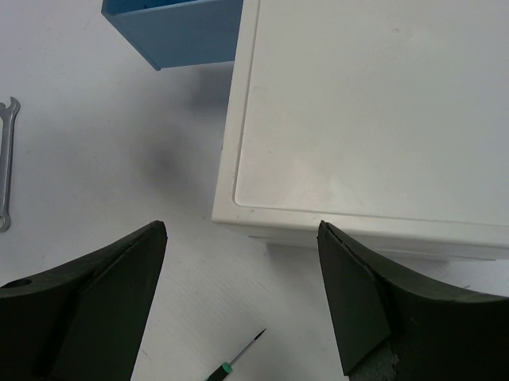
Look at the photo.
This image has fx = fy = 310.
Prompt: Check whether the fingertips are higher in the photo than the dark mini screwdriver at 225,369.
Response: Yes.

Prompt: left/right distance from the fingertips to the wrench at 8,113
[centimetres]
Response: The lateral move that lines the hand up with the wrench at 8,113 is 33.2 cm left.

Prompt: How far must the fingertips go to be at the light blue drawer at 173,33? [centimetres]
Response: The light blue drawer at 173,33 lies roughly 18.2 cm from the fingertips.

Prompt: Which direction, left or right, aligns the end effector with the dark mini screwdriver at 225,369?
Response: The dark mini screwdriver at 225,369 is positioned to the gripper's left.

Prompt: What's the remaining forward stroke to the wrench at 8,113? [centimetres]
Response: Ignoring sideways offset, the wrench at 8,113 is ahead of the fingertips along the gripper's pointing direction by 26.9 cm.

